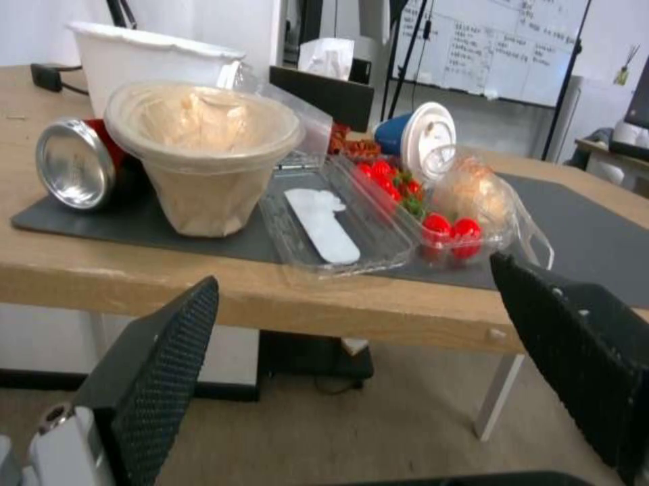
Input: How far away does the surface at 284,408 sit from the point where this was shot? (in cm)
Output: 108.5 cm
Input: need distance the surface at 265,456 to the surface at 232,457
(in cm)
Output: 9.3 cm
Input: how far away is the surface at 368,401 from the camera in this shot
(in cm)
Output: 116.7 cm
Input: Compute the depth of the surface at 256,42 in camera coordinates. (in cm)
Output: 70.6 cm
Input: Who is nearer to the camera, the surface at 232,457 or the surface at 575,27?
Output: the surface at 232,457
Input: From where the camera stands, is the surface at 265,456 or the surface at 577,451 closer?
Output: the surface at 265,456
